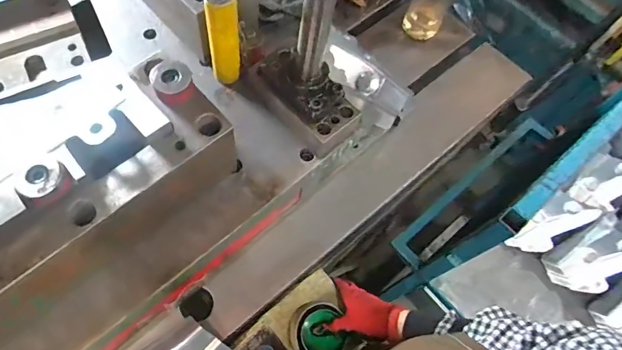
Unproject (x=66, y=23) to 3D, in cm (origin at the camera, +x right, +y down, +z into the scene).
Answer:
(-42.0, -26.0, 67.8)

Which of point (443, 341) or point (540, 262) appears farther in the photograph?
point (540, 262)

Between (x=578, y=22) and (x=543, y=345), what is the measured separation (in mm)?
1475

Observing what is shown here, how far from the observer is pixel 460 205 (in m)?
1.901

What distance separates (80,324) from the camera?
0.444 metres

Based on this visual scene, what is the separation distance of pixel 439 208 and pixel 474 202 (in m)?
0.147

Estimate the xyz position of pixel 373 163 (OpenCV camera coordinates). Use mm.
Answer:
(130, -23, 909)

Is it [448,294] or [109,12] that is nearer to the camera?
[109,12]

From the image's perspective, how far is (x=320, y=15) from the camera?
1.422ft

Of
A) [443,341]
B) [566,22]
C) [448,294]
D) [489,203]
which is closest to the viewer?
[443,341]

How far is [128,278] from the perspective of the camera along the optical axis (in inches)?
17.75

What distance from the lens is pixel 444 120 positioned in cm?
92.8

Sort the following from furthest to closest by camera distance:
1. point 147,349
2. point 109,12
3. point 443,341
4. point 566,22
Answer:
point 566,22, point 109,12, point 147,349, point 443,341

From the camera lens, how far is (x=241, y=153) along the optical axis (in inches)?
21.36

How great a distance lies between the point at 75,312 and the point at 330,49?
54.5 cm

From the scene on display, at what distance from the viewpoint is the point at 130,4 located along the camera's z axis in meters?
0.642

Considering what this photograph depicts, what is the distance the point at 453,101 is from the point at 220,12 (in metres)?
0.581

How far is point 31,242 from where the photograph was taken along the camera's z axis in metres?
0.364

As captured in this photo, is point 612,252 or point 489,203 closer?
point 612,252

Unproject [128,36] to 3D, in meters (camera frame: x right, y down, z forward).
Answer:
(-0.282, -0.213, 0.616)

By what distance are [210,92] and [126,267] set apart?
0.274 m

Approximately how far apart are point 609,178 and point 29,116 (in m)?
1.345

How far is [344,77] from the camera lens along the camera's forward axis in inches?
27.43
